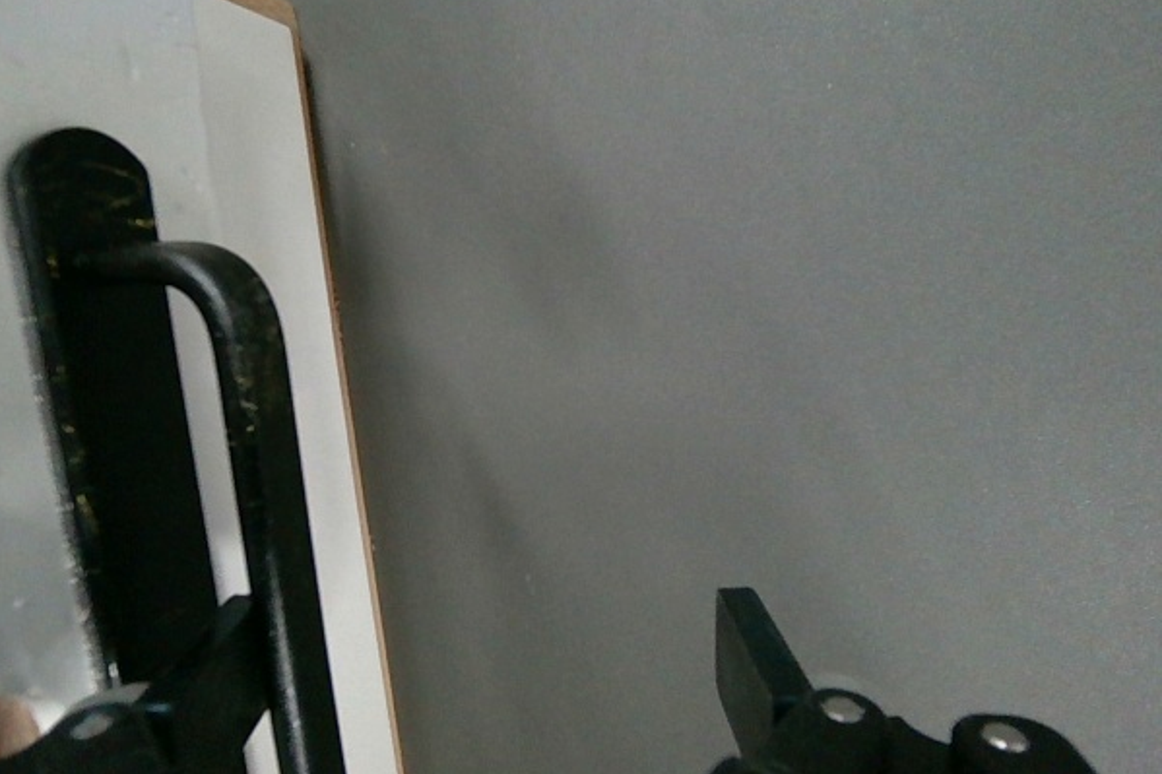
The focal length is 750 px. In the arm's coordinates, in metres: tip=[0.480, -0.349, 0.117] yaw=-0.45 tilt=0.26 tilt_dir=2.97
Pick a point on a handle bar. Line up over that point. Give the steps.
Handle bar: pixel (270, 466)
Going straight down, the gripper lands at: (602, 467)
Offset right in the image: about -0.029 m
Offset up in the image: about 0.048 m
Image right, in the arm's axes = (cos(yaw), sin(yaw)) = (cos(-0.45), sin(-0.45)) = (0.900, -0.435)
Image up, in the arm's axes = (-sin(yaw), cos(yaw)) = (0.435, 0.900)
Move = offset right * image right + offset up * image up = -0.029 * (0.900, -0.435) + 0.048 * (0.435, 0.900) = (-0.005, 0.056) m
New position = tip + move = (0.480, -0.349) + (-0.005, 0.056) = (0.475, -0.293) m
Length of the move = sqrt((-0.005)^2 + 0.056^2) = 0.056 m
Lined up before moving (within 0.02 m)? 0.056 >= 0.02, so no
